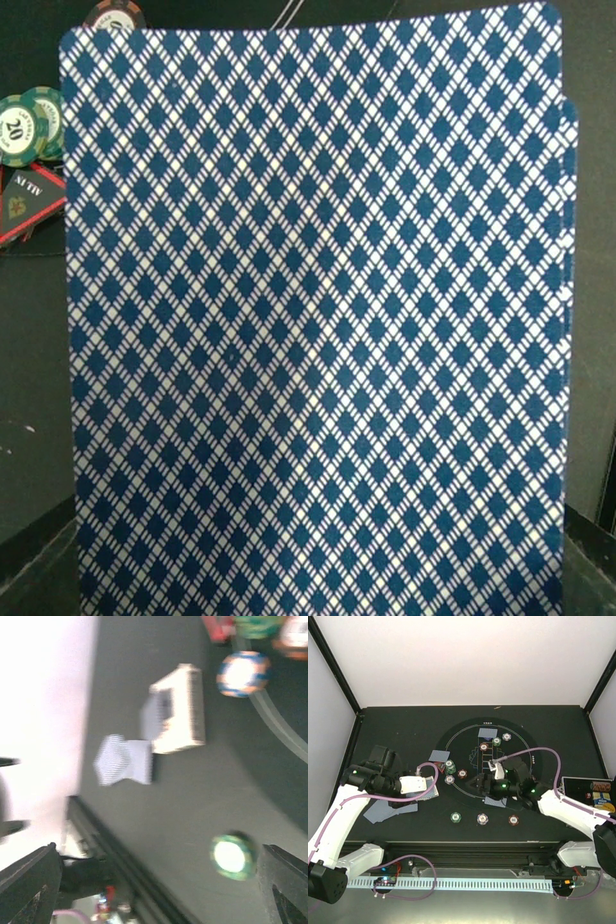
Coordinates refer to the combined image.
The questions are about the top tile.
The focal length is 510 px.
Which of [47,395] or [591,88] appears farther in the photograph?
[47,395]

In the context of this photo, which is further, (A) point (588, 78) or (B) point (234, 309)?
(A) point (588, 78)

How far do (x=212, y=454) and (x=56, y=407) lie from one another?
0.27 meters

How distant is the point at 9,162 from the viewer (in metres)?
0.28

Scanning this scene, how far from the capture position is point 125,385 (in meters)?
0.07

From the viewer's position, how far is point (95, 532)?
0.07m

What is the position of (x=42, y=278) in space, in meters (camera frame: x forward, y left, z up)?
(0.299, 0.157, 0.018)

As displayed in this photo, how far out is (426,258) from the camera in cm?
6.7

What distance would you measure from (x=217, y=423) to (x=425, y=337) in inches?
1.19

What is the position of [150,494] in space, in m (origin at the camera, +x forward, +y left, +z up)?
(0.069, 0.022, -0.026)

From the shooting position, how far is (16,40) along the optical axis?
0.30 meters

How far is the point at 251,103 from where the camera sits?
6.6cm

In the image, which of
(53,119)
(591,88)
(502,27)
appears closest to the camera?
(502,27)

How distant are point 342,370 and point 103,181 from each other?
4.0 centimetres

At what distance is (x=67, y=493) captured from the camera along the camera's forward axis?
0.30 m

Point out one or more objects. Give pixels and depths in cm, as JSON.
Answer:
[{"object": "red triangle marker", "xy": [25, 206], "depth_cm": 28.6}, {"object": "green chip", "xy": [24, 123], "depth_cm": 27.9}]

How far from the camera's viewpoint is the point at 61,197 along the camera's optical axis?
283 millimetres
